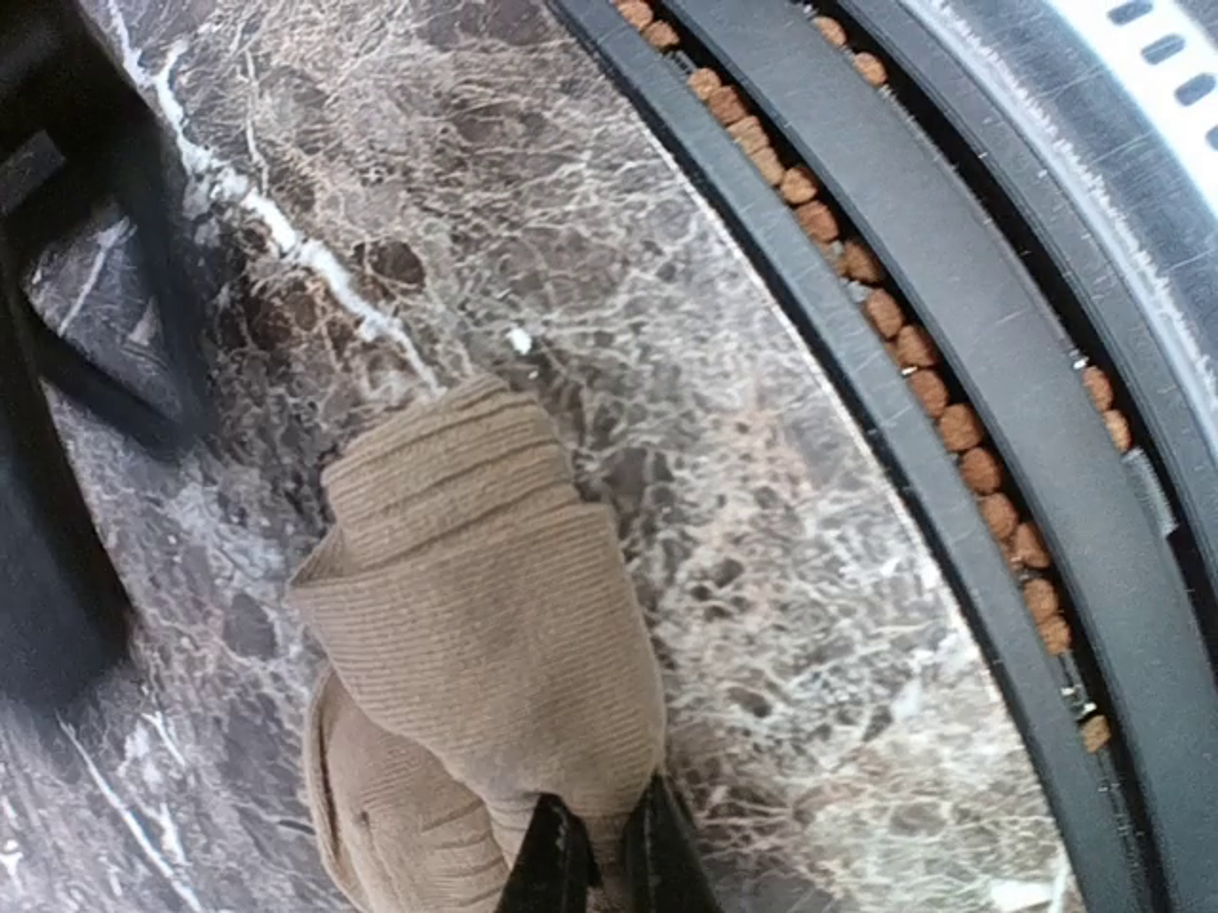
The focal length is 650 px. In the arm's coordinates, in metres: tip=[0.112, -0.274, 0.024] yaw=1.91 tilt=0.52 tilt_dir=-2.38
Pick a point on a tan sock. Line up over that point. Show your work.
Tan sock: pixel (463, 594)
Where the gripper would land: (609, 805)
Offset right in the picture ≈ -0.023 m
Offset up in the picture ≈ 0.034 m
Picture right, in the arm's axes = (cos(yaw), sin(yaw)) = (cos(1.91), sin(1.91)) = (-0.333, 0.943)
Picture up, in the arm's axes = (-sin(yaw), cos(yaw)) = (-0.943, -0.333)
Move = offset right * picture right + offset up * picture up = -0.023 * (-0.333, 0.943) + 0.034 * (-0.943, -0.333) = (-0.024, -0.033) m
Target = tip + move = (0.112, -0.274) + (-0.024, -0.033) = (0.088, -0.307) m
Length of the move = sqrt((-0.024)^2 + (-0.033)^2) = 0.041 m
Lined up before moving (within 0.02 m)? 0.041 >= 0.02, so no
